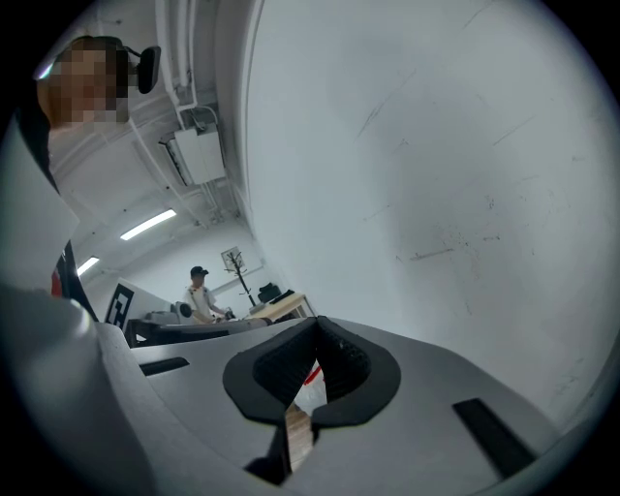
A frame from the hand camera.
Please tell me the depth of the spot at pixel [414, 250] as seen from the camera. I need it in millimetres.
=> around 262 millimetres
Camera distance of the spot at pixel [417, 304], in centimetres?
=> around 30.0 centimetres
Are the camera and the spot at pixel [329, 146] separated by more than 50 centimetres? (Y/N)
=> N
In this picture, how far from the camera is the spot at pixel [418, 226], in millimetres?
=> around 235 millimetres
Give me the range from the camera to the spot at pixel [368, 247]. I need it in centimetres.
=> around 37.6 centimetres
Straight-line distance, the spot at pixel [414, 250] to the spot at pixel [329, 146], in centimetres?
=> around 31.7 centimetres
